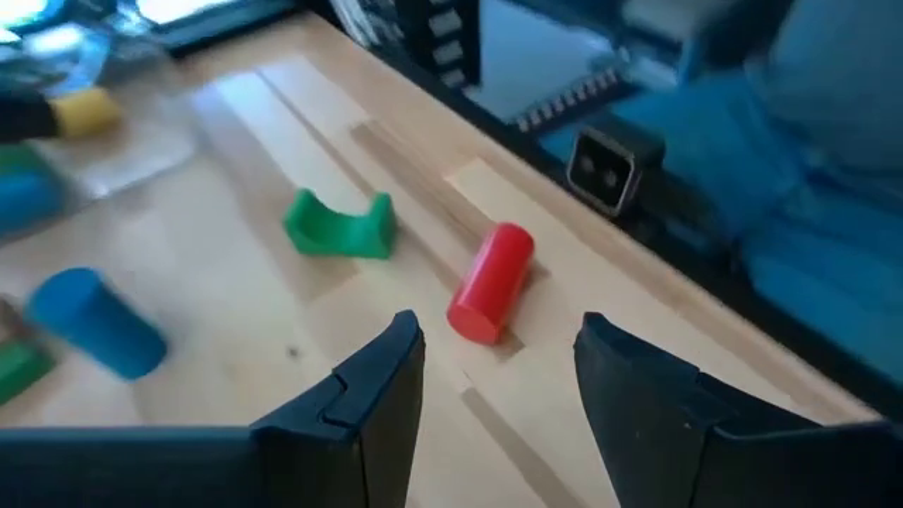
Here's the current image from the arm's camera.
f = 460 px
Query: In order to align with the blue cylinder located at (76,308), should the arm translate left or right?
Result: left
Query: The blue cylinder located at (76,308): still ahead of the fingertips after they advance 19 centimeters in the direction they face? Write 1 for yes and 0 for no.
Result: 0
